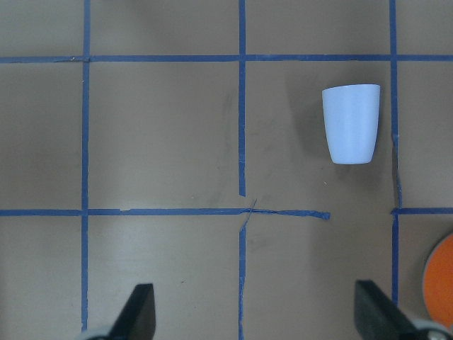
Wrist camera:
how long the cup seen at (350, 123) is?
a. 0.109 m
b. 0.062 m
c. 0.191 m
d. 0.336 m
a
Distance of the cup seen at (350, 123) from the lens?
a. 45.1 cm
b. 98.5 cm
a
